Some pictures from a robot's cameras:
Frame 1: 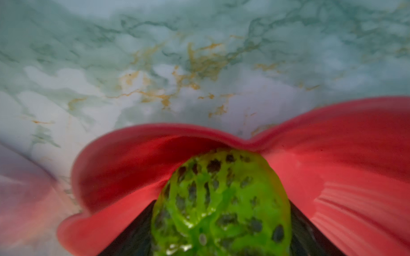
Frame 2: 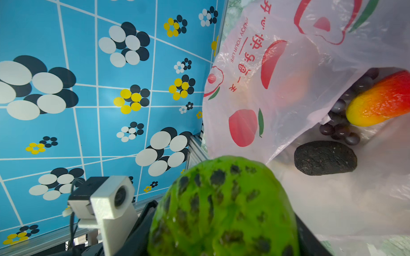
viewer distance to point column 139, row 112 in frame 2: 51.3cm
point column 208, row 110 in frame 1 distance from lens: 9.8cm
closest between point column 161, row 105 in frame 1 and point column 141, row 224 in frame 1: point column 141, row 224 in frame 1
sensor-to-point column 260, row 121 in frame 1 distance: 9.6cm
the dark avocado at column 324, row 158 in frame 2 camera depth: 20.4cm
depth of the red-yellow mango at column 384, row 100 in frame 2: 14.8cm
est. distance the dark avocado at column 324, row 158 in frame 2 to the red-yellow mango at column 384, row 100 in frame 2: 9.4cm
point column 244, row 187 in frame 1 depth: 6.5cm
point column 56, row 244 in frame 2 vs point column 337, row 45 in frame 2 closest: point column 337, row 45 in frame 2
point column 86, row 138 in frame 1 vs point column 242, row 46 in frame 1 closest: point column 242, row 46 in frame 1
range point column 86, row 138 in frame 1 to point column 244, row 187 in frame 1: 12.6cm
